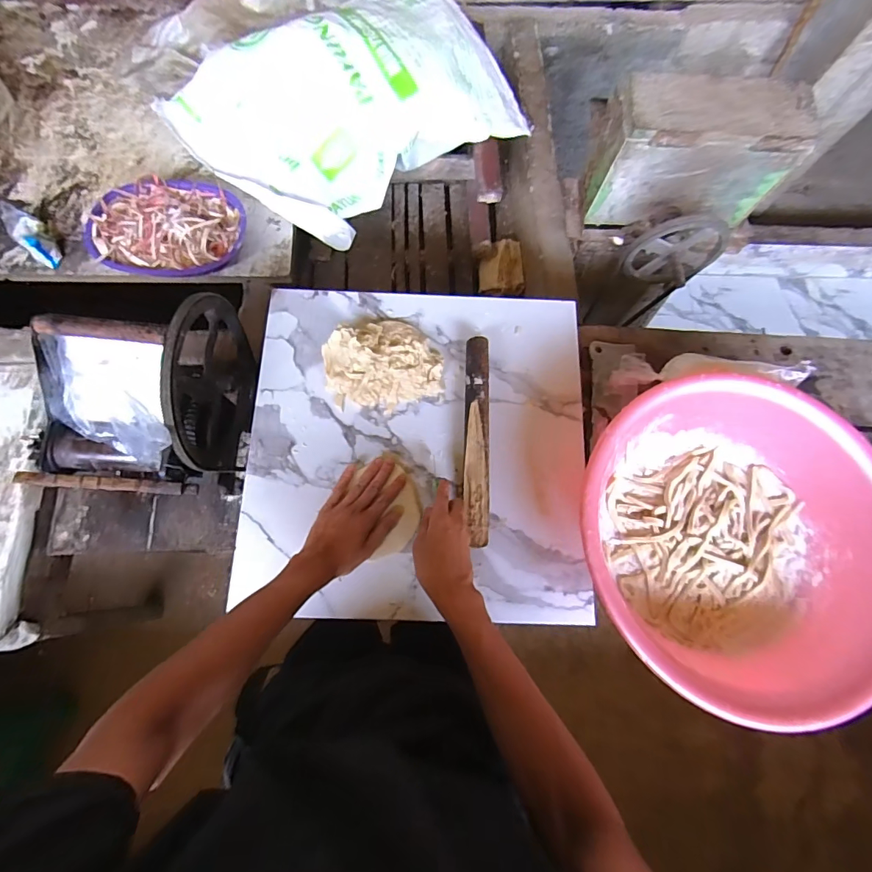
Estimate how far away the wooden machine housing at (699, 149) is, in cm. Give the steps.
Edge pixels: (593, 150), (810, 149)
Real size ≈ 43.2 cm
Size in the image = √((810 - 593)² + (150 - 149)²) = 217 px
Focal length ≈ 450 px
Distance = focal length × real size / size in the image = 450 × 43.2 / 217 = 89.6 cm
